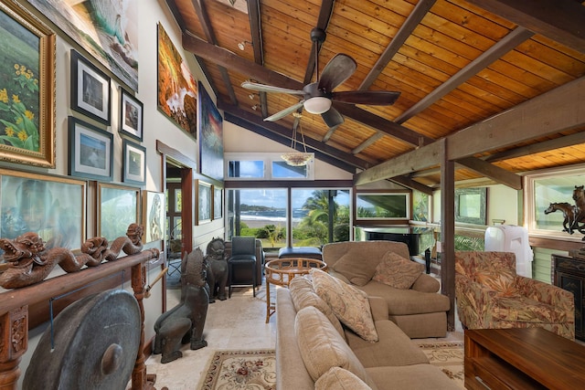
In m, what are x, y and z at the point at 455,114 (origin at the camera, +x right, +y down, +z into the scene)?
(1.95, -0.96, 3.18)

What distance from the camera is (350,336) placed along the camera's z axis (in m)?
2.00

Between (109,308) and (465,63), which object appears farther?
(465,63)

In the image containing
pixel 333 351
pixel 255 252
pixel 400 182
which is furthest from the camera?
pixel 400 182

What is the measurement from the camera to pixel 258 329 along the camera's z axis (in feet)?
10.5

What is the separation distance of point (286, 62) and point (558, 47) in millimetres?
2785

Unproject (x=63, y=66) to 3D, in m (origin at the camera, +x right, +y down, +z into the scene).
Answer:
(-1.36, -0.76, 1.58)

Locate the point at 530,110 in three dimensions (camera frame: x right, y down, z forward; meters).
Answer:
(1.90, -0.68, 2.12)

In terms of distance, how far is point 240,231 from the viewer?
704 cm

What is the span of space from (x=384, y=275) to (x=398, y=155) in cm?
272

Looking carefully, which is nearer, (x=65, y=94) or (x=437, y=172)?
(x=65, y=94)

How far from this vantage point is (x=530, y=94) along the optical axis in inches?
95.5

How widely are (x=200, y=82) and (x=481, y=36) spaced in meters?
4.15

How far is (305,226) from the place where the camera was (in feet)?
23.4

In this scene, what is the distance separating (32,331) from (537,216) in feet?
17.7

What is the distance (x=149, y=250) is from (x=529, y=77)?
3.27 meters

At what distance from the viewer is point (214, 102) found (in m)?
5.96

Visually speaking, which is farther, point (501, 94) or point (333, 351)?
point (501, 94)

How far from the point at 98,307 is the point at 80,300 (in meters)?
0.08

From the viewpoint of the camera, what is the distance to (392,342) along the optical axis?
193cm

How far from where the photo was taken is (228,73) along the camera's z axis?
15.7 feet

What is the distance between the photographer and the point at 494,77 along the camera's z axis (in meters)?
2.39

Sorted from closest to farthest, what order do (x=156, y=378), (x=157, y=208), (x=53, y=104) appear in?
(x=53, y=104), (x=156, y=378), (x=157, y=208)
